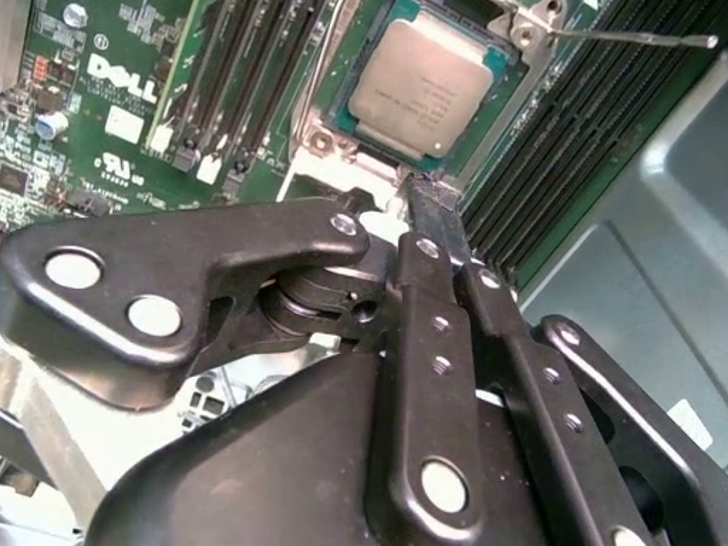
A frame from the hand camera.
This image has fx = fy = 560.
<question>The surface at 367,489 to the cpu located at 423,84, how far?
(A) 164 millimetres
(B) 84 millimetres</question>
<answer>(A)</answer>
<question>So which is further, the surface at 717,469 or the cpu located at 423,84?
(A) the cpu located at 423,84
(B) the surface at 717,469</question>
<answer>(A)</answer>
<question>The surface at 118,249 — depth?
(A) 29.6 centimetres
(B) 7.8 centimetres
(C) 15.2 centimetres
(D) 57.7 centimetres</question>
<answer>(B)</answer>
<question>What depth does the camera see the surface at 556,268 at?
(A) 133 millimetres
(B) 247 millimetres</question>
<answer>(B)</answer>
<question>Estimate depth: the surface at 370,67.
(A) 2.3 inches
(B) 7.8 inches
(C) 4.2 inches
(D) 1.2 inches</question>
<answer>(B)</answer>
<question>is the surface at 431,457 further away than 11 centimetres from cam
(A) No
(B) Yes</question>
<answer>(A)</answer>
